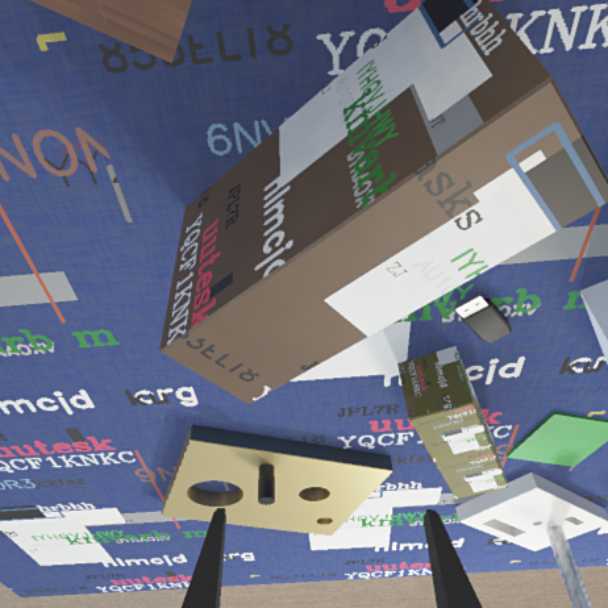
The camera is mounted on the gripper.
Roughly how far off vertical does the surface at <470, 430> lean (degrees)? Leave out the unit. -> 90
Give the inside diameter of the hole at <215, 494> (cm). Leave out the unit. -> 4.2
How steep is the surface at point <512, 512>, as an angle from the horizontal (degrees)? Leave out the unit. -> 0
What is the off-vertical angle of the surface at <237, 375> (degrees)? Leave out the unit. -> 90
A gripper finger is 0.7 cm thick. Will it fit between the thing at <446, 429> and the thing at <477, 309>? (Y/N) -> Y
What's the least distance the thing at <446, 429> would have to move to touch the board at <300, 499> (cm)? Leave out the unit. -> 3.7
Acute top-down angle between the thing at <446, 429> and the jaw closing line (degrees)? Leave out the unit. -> 63
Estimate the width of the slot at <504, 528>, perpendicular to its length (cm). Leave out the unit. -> 1.3
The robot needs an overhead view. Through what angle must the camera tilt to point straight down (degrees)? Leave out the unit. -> 45
